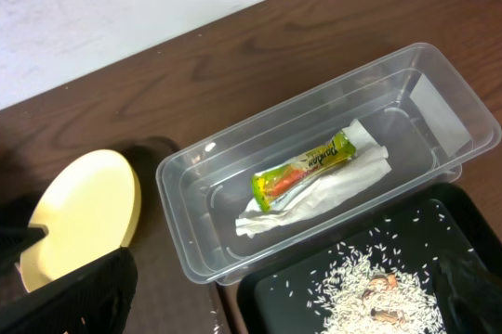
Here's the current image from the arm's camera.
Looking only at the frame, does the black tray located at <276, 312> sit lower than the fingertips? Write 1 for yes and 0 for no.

1

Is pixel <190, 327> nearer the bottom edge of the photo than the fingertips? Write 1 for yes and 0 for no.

1

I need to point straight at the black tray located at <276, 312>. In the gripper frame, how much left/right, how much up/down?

left: 0.6 cm, down: 22.1 cm

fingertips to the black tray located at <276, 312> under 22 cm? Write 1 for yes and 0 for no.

0

